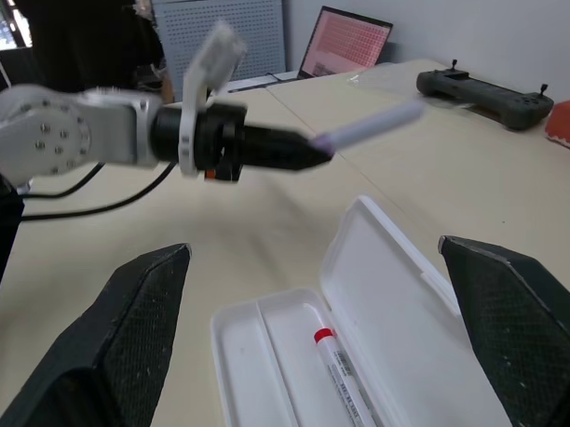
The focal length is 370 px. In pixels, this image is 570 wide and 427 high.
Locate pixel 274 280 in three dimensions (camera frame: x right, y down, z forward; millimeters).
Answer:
(-9, 58, 317)

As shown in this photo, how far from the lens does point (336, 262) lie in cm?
28.1

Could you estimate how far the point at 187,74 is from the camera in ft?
0.839

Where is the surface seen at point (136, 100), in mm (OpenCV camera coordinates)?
(-111, -85, 272)

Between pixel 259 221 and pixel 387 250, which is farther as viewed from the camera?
pixel 259 221

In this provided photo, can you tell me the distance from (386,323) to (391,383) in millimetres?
37

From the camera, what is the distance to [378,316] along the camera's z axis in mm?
235

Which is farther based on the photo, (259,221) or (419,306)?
(259,221)

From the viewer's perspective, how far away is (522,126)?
0.540 m

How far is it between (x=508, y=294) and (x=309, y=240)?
0.284 metres

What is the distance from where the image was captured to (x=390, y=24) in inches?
38.17

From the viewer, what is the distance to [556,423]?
62mm

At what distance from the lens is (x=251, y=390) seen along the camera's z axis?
0.787ft

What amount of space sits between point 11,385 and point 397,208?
368 mm

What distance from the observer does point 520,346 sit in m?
0.070

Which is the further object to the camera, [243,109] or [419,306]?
[243,109]

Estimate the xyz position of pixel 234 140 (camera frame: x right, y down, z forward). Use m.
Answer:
(-0.037, -0.053, 0.270)

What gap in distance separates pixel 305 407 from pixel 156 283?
0.626ft

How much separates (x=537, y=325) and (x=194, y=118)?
0.797 ft

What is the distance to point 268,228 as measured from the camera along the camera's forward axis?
373 mm

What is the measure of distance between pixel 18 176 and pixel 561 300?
29.1cm
